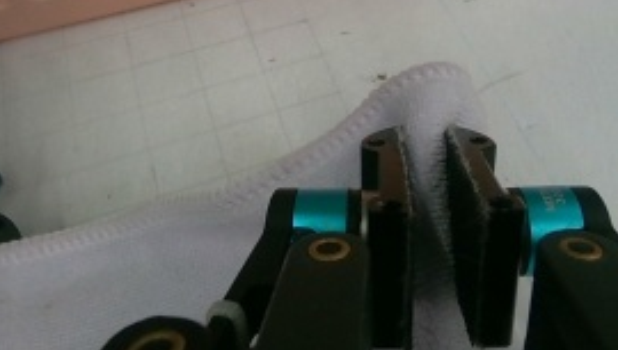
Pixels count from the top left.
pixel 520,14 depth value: 0.20 meters.
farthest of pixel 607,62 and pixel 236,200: Pixel 607,62.
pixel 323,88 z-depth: 0.19 meters.
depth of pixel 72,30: 0.21 meters.
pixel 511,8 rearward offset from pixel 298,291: 0.14 meters.
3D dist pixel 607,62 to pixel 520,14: 0.04 meters.
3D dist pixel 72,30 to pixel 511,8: 0.18 meters.
